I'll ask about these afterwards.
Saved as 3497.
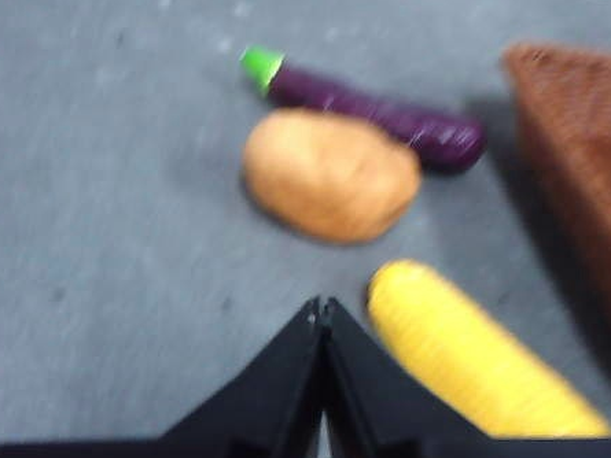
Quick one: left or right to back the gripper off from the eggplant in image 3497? left
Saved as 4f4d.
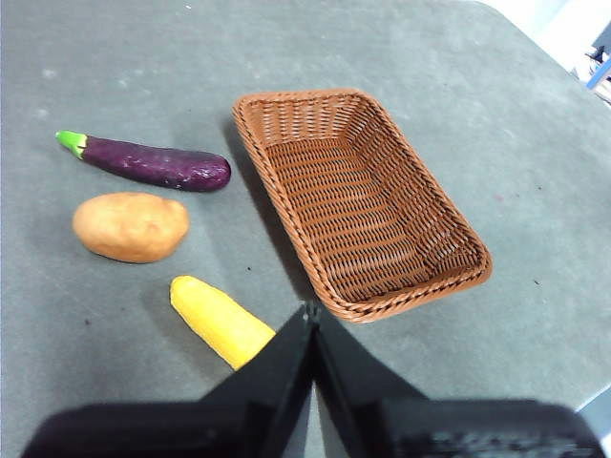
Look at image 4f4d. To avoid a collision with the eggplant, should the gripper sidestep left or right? right
